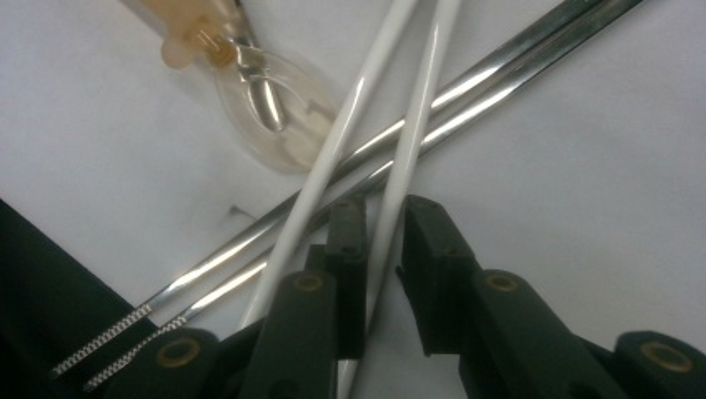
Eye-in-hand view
- What distance separates the point at (313,127) from the camera (metres)?
= 0.115
- Which is closest to the camera between the point at (275,346) and the tan handle seen at (200,24)?
= point at (275,346)
- Which of the point at (452,75) and the point at (460,336) is at the greater distance from the camera?
= point at (452,75)
